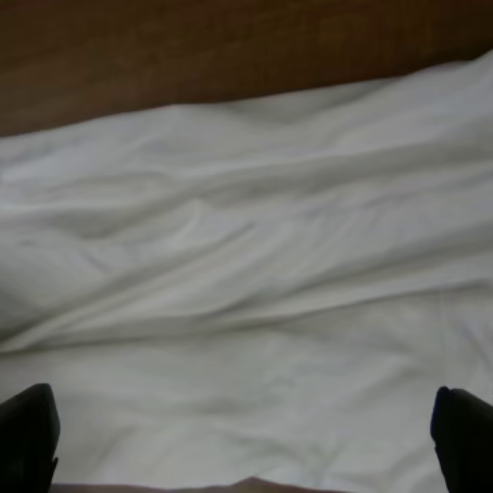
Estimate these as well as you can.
Query: how far is the white cloth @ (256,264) away from the gripper tips
[metres]
Result: That's about 0.160 m.
